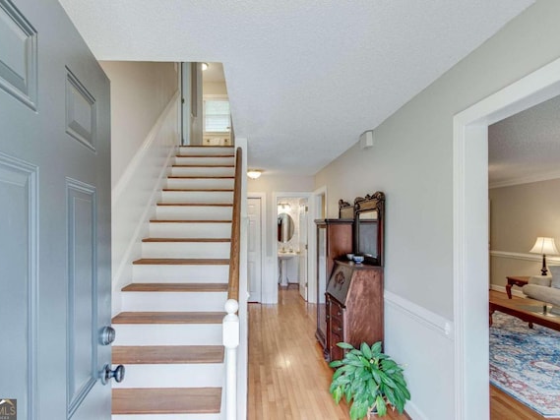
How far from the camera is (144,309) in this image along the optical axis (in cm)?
228

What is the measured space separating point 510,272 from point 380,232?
5.46 metres

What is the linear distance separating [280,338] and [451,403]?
233 centimetres

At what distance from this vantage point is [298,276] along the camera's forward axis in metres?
7.24

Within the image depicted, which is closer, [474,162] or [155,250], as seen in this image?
[474,162]

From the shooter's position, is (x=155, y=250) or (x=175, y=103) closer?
(x=155, y=250)

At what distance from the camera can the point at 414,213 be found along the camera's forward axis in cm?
228

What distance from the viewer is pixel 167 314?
2245 millimetres

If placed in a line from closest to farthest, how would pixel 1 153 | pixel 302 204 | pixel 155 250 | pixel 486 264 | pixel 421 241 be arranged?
pixel 1 153 < pixel 486 264 < pixel 421 241 < pixel 155 250 < pixel 302 204

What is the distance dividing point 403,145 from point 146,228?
7.69 feet

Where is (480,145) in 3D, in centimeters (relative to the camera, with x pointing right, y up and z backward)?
(109, 35, -173)

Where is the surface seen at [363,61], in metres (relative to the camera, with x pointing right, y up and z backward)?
(0.46, 0.82, -1.73)

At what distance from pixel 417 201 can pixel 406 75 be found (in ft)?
2.78

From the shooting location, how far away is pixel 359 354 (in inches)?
98.1

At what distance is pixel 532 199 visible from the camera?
19.6ft

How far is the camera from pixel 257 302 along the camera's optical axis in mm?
5632

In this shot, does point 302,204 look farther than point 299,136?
Yes

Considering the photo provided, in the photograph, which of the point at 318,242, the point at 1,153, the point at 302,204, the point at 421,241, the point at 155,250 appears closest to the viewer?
the point at 1,153

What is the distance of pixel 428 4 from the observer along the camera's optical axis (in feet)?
4.20

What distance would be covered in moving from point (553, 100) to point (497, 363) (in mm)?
2564

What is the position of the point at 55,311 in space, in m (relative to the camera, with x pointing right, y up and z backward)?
(-0.49, -0.22, -0.66)

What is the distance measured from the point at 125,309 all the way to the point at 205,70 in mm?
5690

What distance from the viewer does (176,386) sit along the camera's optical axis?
1852 mm
